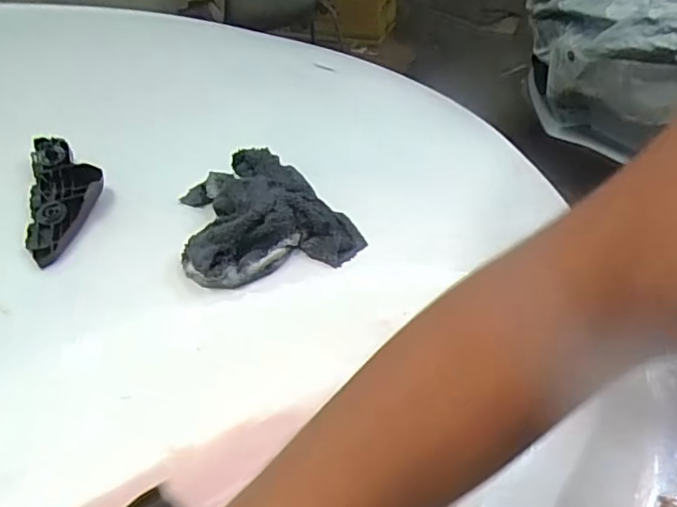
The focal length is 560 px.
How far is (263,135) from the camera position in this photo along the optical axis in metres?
1.03

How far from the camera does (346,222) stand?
55.7 cm

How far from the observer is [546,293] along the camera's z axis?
0.22m

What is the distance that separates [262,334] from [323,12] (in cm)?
215.9

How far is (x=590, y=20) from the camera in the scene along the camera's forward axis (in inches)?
60.46

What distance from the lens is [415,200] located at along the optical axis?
3.721ft

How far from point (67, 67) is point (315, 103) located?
441mm

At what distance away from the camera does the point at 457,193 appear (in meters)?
1.11

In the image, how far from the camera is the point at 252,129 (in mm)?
1025

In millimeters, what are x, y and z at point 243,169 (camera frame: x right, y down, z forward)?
(-94, -84, 559)

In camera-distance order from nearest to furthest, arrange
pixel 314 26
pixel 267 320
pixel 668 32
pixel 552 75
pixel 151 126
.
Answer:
1. pixel 267 320
2. pixel 151 126
3. pixel 668 32
4. pixel 552 75
5. pixel 314 26

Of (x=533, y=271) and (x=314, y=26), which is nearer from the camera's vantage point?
(x=533, y=271)

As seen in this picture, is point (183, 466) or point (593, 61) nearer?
point (183, 466)

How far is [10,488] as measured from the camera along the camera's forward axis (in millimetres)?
349

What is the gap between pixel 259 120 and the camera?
1006 millimetres

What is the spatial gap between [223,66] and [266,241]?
1.954 feet

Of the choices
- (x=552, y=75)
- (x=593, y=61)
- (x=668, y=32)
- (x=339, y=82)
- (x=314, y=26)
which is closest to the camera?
(x=339, y=82)

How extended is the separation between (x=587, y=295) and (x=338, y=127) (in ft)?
2.75

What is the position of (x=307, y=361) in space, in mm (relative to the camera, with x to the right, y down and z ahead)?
(-24, 84, 437)

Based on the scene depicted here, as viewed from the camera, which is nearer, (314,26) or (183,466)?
(183,466)

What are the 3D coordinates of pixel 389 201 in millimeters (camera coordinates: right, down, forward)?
(104, -106, 1141)

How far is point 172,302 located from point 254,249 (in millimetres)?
81

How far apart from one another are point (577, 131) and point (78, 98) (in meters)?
1.40
